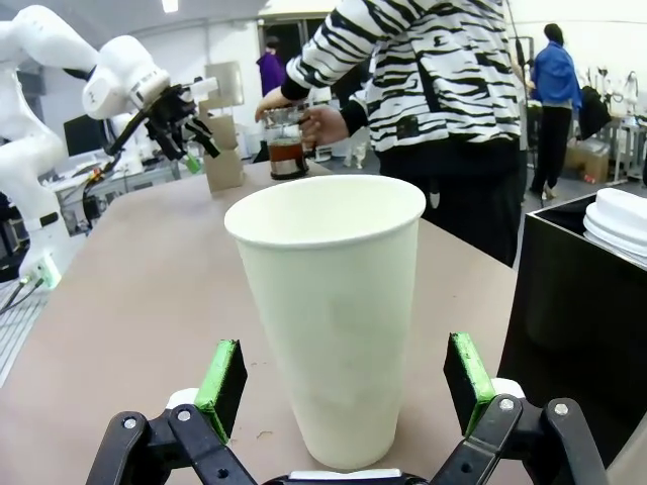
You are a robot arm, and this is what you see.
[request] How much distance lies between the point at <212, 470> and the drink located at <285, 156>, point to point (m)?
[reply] 0.854 m
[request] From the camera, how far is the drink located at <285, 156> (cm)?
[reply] 87.6 cm
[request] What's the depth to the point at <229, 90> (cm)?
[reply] 607.6 cm
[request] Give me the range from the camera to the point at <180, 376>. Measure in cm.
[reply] 29.6 cm
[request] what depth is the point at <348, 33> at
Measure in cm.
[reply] 54.0 cm
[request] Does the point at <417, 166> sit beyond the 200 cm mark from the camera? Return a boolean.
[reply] False
